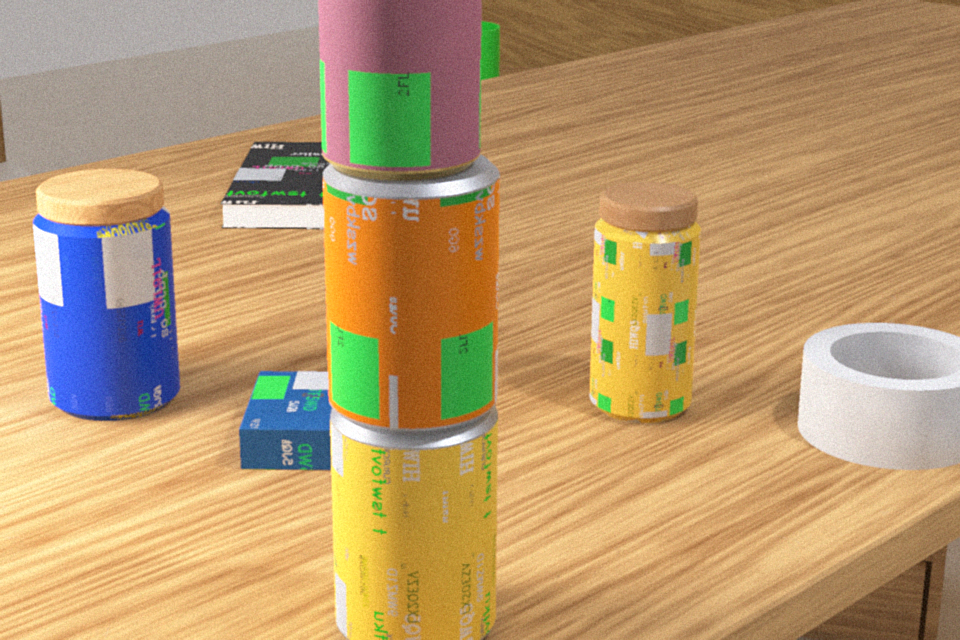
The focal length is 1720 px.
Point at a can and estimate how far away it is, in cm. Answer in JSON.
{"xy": [412, 299], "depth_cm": 70.1}
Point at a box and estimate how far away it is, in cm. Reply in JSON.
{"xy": [287, 423], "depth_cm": 94.7}
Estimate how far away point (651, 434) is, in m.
0.998
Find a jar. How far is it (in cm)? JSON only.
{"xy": [644, 301], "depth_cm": 98.0}
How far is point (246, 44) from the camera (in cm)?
664.2
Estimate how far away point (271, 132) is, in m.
1.662
